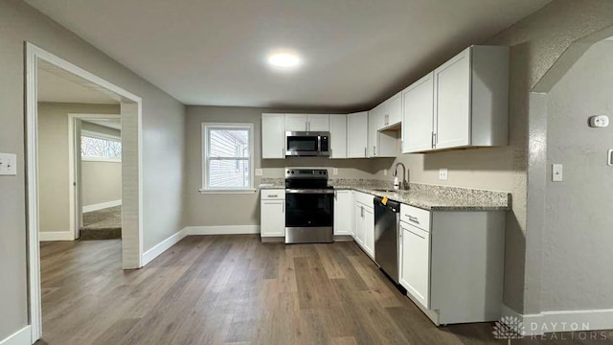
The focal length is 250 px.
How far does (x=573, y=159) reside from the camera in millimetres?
1800

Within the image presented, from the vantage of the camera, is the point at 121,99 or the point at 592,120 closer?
the point at 592,120

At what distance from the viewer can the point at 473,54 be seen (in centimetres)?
184

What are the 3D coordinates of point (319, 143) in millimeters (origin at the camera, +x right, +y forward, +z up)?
(219, 4203, 494)

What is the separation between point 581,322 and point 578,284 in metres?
0.30

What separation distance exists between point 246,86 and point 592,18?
3.07 m

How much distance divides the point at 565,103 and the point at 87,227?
6492 mm

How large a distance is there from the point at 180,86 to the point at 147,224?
185 centimetres

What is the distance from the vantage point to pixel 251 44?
2.17m

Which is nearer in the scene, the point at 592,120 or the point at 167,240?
the point at 592,120

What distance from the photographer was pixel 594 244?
71.9 inches

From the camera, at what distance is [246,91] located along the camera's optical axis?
11.5 feet

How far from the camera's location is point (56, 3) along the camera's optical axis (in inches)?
65.2

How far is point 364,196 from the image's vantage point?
3436 mm

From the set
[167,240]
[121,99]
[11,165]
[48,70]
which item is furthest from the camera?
[167,240]

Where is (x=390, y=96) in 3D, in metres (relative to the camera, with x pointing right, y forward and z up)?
(1.27, 3.76, 1.15)

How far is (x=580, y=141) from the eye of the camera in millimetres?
1798

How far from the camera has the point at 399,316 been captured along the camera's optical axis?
6.62 ft

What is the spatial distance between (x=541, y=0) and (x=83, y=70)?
137 inches

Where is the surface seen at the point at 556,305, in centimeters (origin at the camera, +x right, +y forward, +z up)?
(185, 183, -98)

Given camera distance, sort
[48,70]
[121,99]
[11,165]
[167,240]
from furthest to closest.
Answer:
[167,240] > [121,99] > [48,70] > [11,165]

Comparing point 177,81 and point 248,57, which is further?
point 177,81

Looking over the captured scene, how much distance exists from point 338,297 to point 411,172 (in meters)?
1.89
